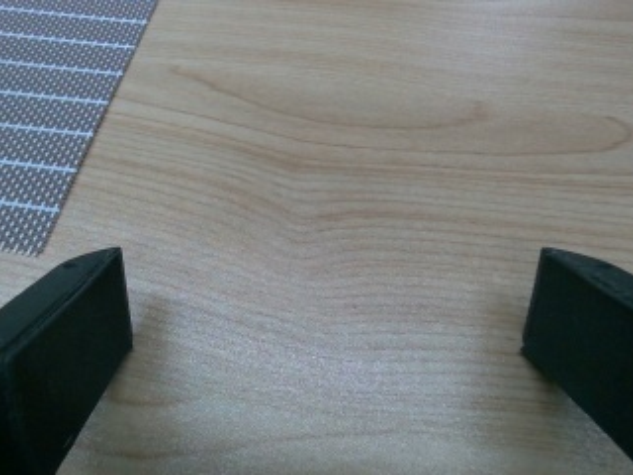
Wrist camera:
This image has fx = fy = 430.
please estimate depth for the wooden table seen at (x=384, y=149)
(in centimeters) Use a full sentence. In camera coordinates, the wooden table seen at (x=384, y=149) has a depth of 12.4 centimeters.
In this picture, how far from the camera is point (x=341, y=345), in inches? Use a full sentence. Seen from the camera, point (x=341, y=345) lies at a depth of 3.9 inches.
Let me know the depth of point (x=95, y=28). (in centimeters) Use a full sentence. The distance from the camera to point (x=95, y=28) is 14.1 centimeters.
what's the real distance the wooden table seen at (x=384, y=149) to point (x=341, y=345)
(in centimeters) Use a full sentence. The Euclidean distance from the wooden table seen at (x=384, y=149) to point (x=341, y=345) measures 5.7 centimeters.
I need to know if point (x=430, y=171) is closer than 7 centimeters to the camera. nope
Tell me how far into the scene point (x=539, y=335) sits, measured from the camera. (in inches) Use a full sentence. Point (x=539, y=335) has a depth from the camera of 3.3 inches.
